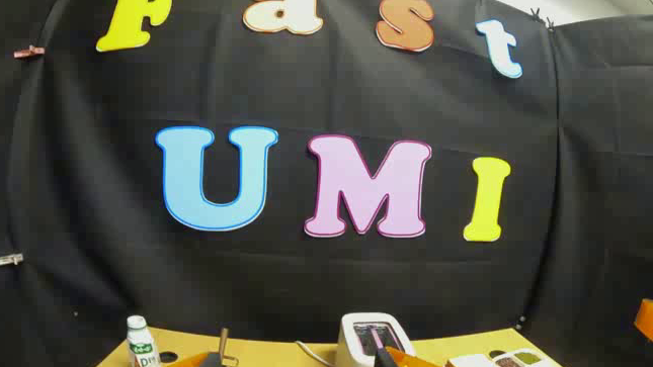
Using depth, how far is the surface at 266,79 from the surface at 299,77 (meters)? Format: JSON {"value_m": 0.092}
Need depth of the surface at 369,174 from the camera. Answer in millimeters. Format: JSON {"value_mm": 908}
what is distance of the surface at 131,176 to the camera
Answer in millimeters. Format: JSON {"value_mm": 815}
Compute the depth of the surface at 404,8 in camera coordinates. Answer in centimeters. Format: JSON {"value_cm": 95.7}
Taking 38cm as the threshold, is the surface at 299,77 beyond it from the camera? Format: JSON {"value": true}
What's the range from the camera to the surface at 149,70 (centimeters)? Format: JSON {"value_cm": 83.1}
